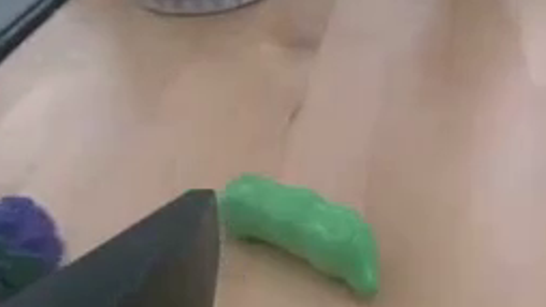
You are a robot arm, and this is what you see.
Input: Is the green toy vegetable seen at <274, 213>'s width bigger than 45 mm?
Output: No.
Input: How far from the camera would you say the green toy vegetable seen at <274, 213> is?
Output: 314 mm.
